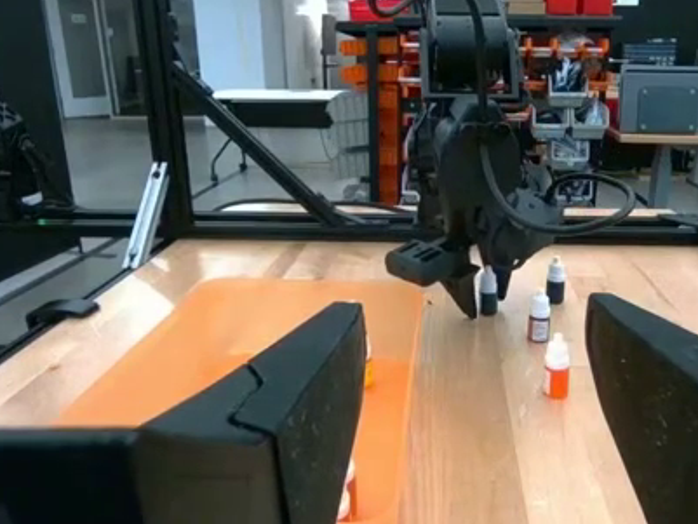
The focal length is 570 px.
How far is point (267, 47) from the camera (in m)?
4.785
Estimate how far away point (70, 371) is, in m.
0.451
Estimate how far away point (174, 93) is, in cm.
72.5
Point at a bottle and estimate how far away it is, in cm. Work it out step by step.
Position in the image: (557, 362)
Opposite edges: (555, 397), (559, 333)
Size in the image = √((559 - 555)² + (397 - 333)²) = 64 px
Actual size ≈ 4.8 cm
Distance = focal length × actual size / size in the image = 570 × 4.8 / 64 = 42.8 cm
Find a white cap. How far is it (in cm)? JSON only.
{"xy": [538, 305], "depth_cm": 50.8}
